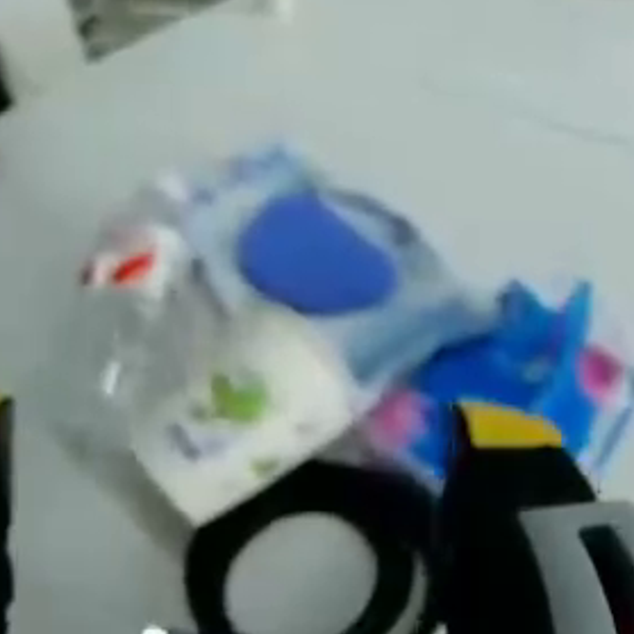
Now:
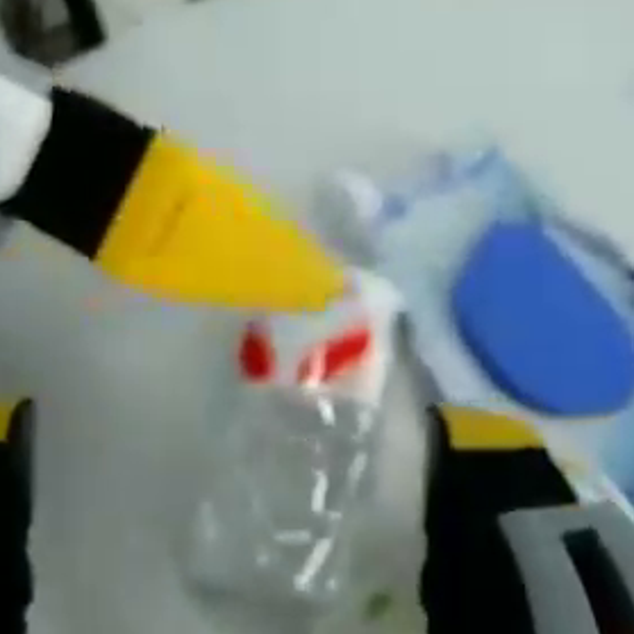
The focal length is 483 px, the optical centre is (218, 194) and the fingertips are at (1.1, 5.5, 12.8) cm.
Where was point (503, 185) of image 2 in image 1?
[286, 172]
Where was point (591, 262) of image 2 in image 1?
[356, 215]
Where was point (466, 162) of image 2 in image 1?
[259, 161]
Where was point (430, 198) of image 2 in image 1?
[230, 188]
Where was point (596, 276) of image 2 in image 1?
[359, 223]
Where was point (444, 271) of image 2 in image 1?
[234, 233]
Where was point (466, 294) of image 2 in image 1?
[248, 244]
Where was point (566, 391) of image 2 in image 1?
[320, 296]
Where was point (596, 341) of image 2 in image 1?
[349, 264]
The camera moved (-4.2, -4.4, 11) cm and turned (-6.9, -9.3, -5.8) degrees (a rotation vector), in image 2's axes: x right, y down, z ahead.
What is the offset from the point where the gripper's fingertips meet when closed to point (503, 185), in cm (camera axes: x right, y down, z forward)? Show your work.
In image 1: (286, 172)
Lens distortion: too large to triangulate
Estimated depth: about 22.6 cm
Right of the camera: about 15.2 cm
Down from the camera: about -0.5 cm
Offset = (right, down, depth) - fingertips = (15.2, -0.5, 22.6) - (1.1, 5.5, 12.8) = (14.1, -6.0, 9.8) cm
If I closed now, would that point be between the fingertips? no
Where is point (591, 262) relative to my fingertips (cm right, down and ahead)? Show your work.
In image 1: (356, 215)
Lens distortion: too large to triangulate
Estimated depth: about 18.2 cm
Right of the camera: about 18.2 cm
Down from the camera: about 3.3 cm
Offset = (right, down, depth) - fingertips = (18.2, 3.3, 18.2) - (1.1, 5.5, 12.8) = (17.1, -2.2, 5.4) cm
If I closed now, would that point be between the fingertips? no
